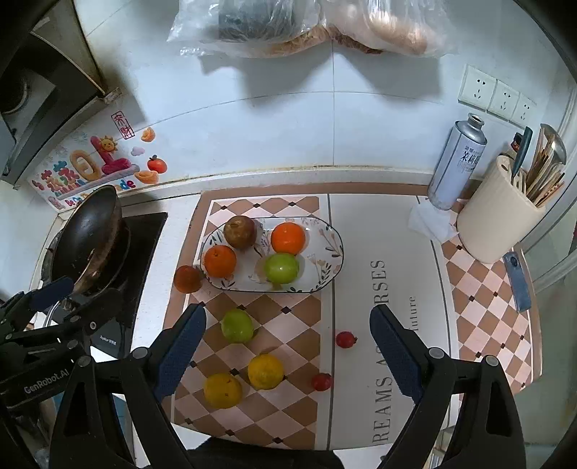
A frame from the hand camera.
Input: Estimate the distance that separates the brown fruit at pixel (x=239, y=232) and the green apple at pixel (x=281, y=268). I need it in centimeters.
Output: 10.8 cm
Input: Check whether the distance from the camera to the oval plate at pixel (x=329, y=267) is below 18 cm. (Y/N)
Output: N
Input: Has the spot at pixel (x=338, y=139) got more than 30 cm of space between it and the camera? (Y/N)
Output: Y
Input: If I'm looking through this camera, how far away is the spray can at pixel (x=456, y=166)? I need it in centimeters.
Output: 34.3 cm
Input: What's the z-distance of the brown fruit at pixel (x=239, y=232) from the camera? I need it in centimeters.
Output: 40.6 cm
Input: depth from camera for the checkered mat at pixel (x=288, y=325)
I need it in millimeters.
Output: 371 mm
